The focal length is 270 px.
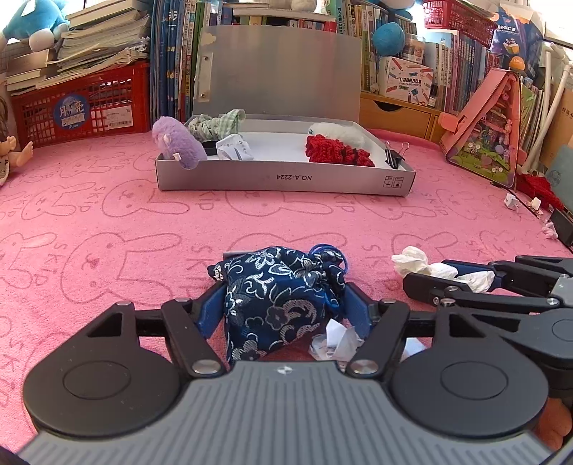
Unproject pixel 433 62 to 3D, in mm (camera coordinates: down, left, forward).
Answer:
(-386, -348, 475)

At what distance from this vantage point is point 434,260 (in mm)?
223

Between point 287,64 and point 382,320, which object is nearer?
point 382,320

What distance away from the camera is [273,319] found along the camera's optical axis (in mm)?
127

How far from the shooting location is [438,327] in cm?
7.2

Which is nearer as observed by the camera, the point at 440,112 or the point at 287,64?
the point at 287,64

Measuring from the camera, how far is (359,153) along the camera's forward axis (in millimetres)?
302

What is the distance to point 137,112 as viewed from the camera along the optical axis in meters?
0.42

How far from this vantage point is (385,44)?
17.55 inches

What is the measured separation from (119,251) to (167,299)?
0.229ft

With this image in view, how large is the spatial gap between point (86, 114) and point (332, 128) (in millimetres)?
489

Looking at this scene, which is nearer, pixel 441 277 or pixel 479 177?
pixel 441 277

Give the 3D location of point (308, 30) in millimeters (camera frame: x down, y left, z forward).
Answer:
(-378, -43, 418)

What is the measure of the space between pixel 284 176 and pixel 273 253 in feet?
0.48

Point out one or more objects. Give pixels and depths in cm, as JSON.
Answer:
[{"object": "pouch", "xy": [277, 297], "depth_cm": 12.7}, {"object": "pink mat", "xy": [107, 222], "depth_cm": 21.6}]

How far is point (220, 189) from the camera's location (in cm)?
27.7

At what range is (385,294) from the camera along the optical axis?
0.18 meters

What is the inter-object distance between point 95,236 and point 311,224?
0.663ft
